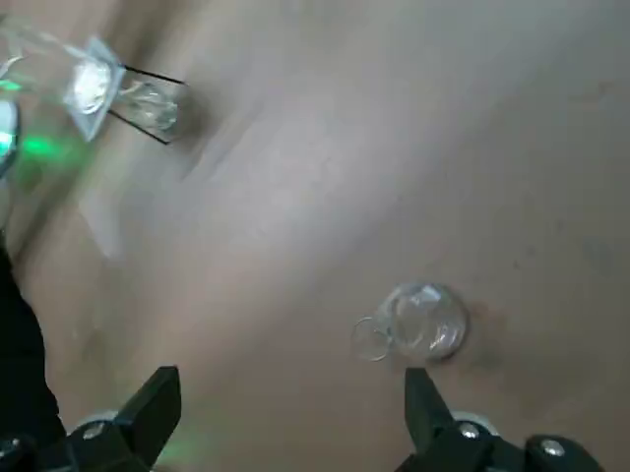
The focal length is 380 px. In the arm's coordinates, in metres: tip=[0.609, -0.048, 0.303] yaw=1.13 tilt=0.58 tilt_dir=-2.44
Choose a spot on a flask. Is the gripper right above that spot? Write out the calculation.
Flask: at (418, 321)
Spot straight below the gripper: (452, 314)
Gap right in the image ≈ -0.037 m
Gap up in the image ≈ -0.009 m
Image right, in the arm's axes = (cos(yaw), sin(yaw)) = (cos(1.13), sin(1.13)) = (0.427, 0.904)
Image up, in the arm's axes = (-sin(yaw), cos(yaw)) = (-0.904, 0.427)
Move = gap right × image right + gap up × image up = -0.037 × (0.427, 0.904) + (-0.009) × (-0.904, 0.427) = (-0.008, -0.037) m
Target = tip + move = (0.609, -0.048) + (-0.008, -0.037) = (0.601, -0.085) m
Distance to move = √((-0.008)² + (-0.037)²) = 0.038 m
Lined up (within 0.02 m)? 0.038 ≥ 0.02, so no
